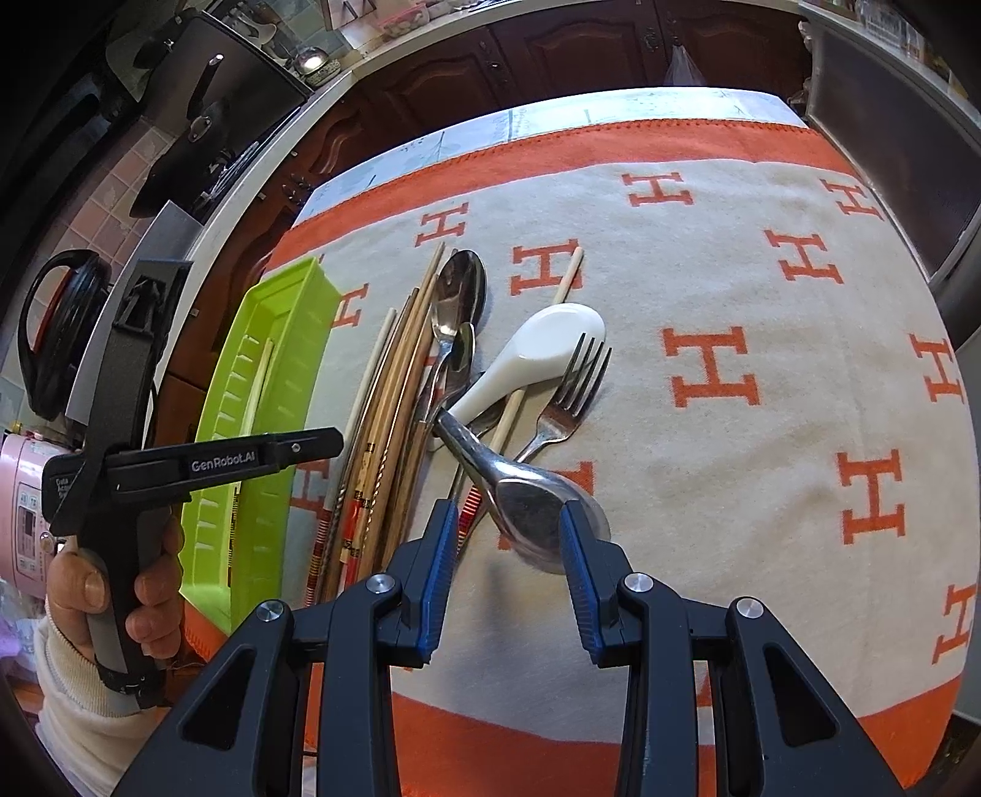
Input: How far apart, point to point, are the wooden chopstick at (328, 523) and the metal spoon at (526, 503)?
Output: 14.2 centimetres
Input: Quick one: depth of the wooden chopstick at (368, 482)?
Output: 21.3 centimetres
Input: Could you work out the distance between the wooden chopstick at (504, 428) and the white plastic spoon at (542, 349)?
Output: 4.4 centimetres
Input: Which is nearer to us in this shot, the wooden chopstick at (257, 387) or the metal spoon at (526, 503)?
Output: the metal spoon
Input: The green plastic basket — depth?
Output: 24.1 centimetres
